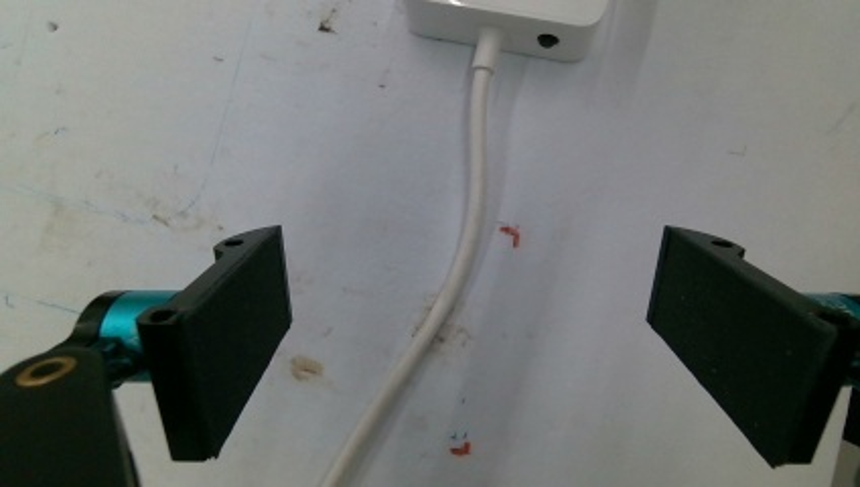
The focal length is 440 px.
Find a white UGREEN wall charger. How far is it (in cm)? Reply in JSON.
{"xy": [548, 27], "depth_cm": 17.5}
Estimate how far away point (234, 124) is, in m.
0.218
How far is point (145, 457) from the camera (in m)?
0.211
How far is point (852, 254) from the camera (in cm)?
17.7
